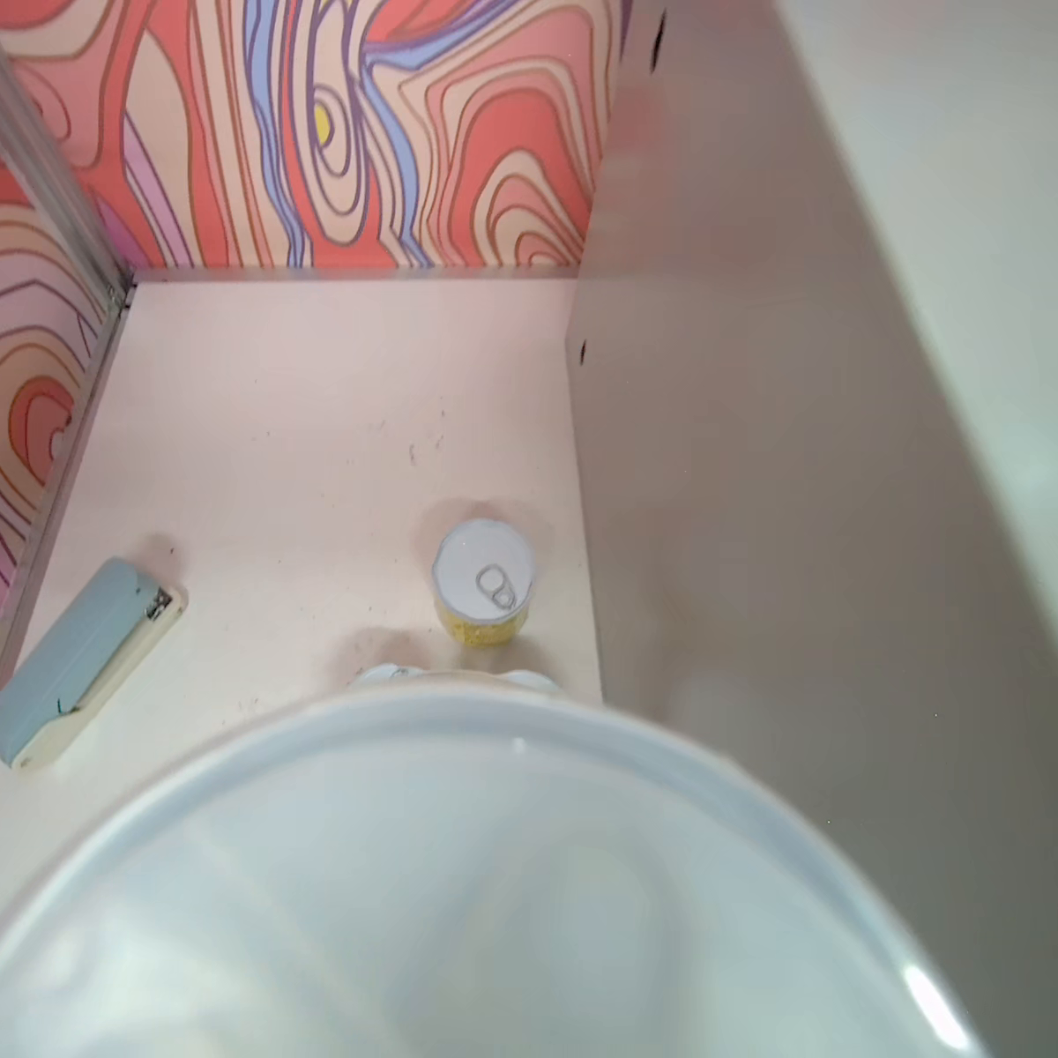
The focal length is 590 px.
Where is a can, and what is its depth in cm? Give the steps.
Pixel: (480, 570)
Edge pixels: (434, 582), (533, 582)
Span in the image = 533 − 434 = 99 px
Physical span ≈ 7.0 cm
Depth = focal length × physical span / span in the image = 590 × 7.0 / 99 = 41.7 cm
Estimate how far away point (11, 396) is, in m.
0.548
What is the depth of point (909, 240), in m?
0.145
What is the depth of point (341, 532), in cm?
50.6
